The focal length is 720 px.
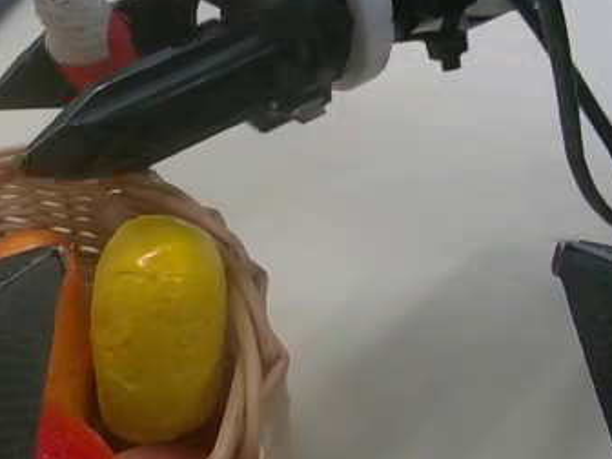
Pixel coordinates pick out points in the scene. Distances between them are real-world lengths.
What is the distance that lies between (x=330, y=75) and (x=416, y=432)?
0.497 ft

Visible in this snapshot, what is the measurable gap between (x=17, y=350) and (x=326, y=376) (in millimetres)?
241

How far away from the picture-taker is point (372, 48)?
21.5cm

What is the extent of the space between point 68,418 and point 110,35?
0.116 m

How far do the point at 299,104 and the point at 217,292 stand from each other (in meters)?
0.062

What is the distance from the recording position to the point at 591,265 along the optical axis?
10.1 centimetres

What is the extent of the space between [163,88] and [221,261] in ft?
0.198

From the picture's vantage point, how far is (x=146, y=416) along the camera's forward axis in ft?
0.726

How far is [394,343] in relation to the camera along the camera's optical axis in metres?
0.324

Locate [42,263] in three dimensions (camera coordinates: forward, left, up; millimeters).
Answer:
(91, 34, -4)

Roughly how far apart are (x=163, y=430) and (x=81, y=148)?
0.092 m

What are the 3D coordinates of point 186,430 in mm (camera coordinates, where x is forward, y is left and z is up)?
(229, 38, -65)

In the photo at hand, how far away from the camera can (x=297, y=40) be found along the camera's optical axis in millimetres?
202

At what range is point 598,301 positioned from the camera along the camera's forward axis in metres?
0.098

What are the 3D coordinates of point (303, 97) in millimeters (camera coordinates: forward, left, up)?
(216, 1, 40)

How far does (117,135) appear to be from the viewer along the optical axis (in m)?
0.197

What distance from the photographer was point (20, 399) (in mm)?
79

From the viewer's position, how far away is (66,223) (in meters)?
0.279
